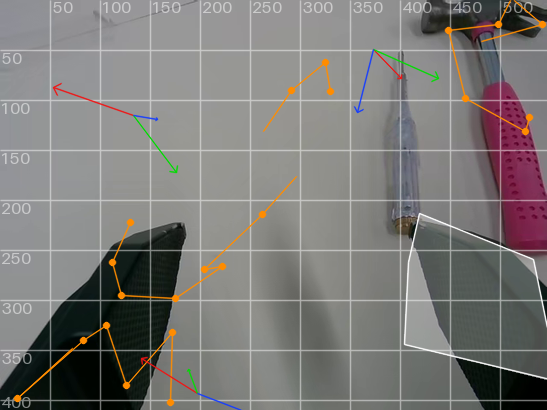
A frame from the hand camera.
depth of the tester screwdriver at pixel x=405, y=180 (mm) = 172
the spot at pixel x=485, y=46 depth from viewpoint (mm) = 214
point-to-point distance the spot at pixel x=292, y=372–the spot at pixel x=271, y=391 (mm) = 11
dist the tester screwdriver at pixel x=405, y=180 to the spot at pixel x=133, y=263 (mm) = 144
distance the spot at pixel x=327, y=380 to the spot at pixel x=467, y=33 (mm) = 236
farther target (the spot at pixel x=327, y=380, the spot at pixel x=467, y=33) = spot at pixel x=467, y=33
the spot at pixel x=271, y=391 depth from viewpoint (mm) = 139
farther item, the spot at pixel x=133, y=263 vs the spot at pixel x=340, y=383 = spot at pixel x=340, y=383
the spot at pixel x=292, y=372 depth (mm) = 142
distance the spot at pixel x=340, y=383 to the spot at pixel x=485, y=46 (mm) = 221
